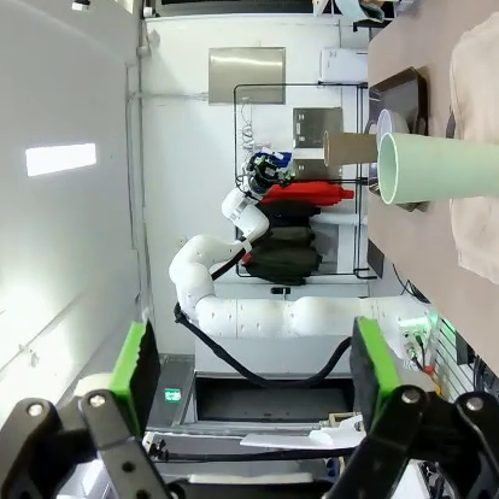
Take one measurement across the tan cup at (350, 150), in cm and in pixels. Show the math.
True size ≈ 7.4 cm
Edge pixels: (350, 133), (350, 164)
Size in the image = 164 - 133 = 31 px
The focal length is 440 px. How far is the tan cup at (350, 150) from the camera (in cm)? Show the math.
Distance = focal length · true size / size in the image = 440 · 7.4 / 31 = 105.0 cm
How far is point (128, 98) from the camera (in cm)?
422.3
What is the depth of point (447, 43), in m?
0.635
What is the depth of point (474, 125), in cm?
54.3
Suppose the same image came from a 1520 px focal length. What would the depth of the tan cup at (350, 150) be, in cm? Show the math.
Distance = focal length · true size / size in the image = 1520 · 7.4 / 31 = 362.8 cm
